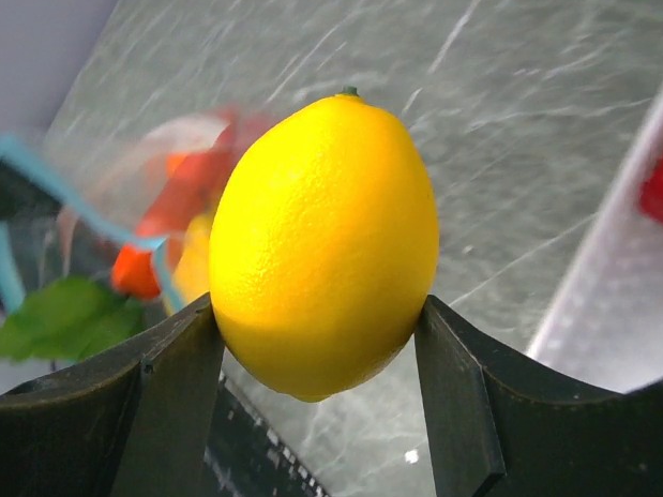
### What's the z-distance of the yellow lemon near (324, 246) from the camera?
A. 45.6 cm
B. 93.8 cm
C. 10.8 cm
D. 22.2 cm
C.

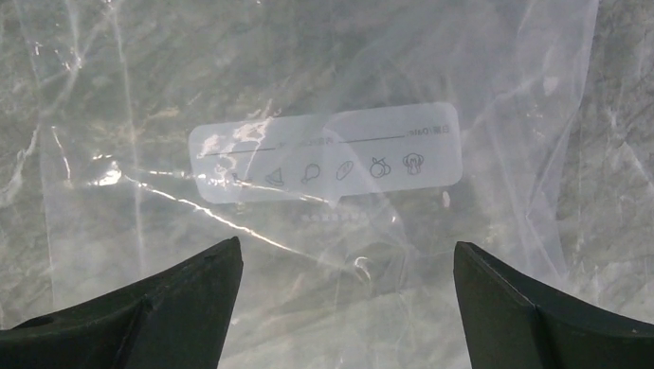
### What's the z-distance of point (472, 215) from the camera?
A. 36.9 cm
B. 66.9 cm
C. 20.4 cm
C.

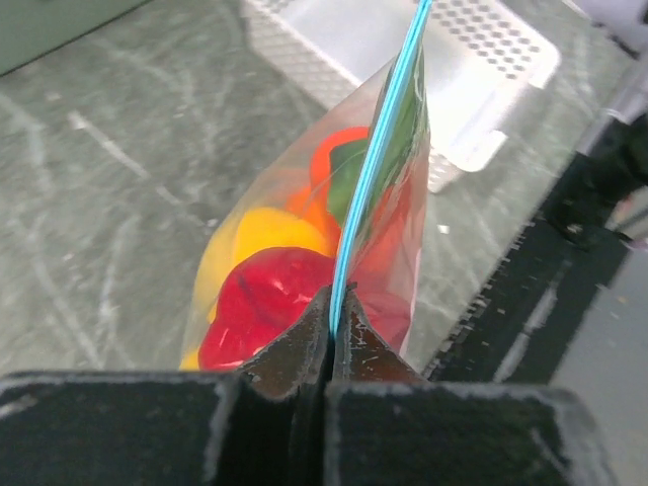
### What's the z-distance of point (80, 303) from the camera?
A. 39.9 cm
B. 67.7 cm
A.

